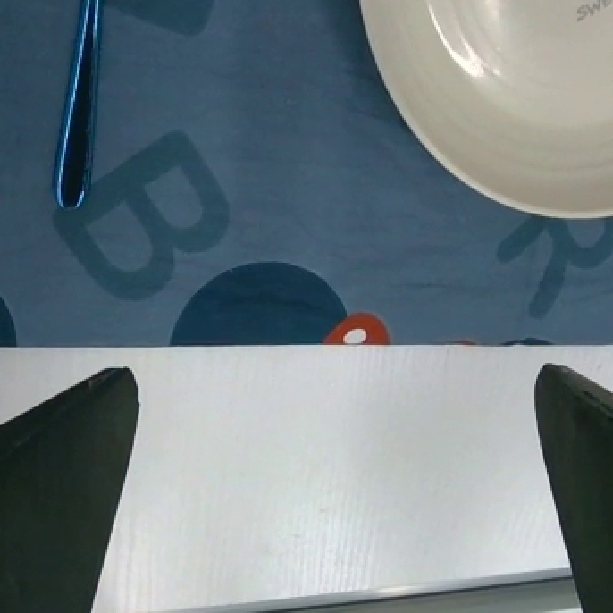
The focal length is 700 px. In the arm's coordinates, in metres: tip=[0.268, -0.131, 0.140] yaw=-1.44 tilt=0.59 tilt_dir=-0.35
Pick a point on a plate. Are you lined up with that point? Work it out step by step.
Plate: at (592, 31)
Going straight down, the gripper lands at: (240, 234)
Offset right in the picture ≈ 0.136 m
Offset up in the picture ≈ 0.069 m
Picture right, in the arm's axes = (cos(yaw), sin(yaw)) = (cos(-1.44), sin(-1.44)) = (0.130, -0.991)
Picture up, in the arm's axes = (-sin(yaw), cos(yaw)) = (0.991, 0.130)
Move = offset right · picture right + offset up · picture up = 0.136 · (0.130, -0.991) + 0.069 · (0.991, 0.130) = (0.086, -0.126) m
Goal = tip + move = (0.268, -0.131) + (0.086, -0.126) = (0.354, -0.257) m
Distance to move = √(0.086² + (-0.126)²) = 0.153 m
Lined up (within 0.02 m)? 0.153 ≥ 0.02, so no
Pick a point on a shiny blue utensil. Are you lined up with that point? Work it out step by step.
Shiny blue utensil: at (79, 117)
Going straight down, the gripper lands at: (240, 234)
Offset right in the picture ≈ -0.052 m
Offset up in the picture ≈ 0.045 m
Picture right, in the arm's axes = (cos(yaw), sin(yaw)) = (cos(-1.44), sin(-1.44)) = (0.130, -0.991)
Picture up, in the arm's axes = (-sin(yaw), cos(yaw)) = (0.991, 0.130)
Move = offset right · picture right + offset up · picture up = -0.052 · (0.130, -0.991) + 0.045 · (0.991, 0.130) = (0.038, 0.057) m
Goal = tip + move = (0.268, -0.131) + (0.038, 0.057) = (0.306, -0.074) m
Distance to move = √(0.038² + 0.057²) = 0.069 m
Lined up (within 0.02 m)? 0.069 ≥ 0.02, so no
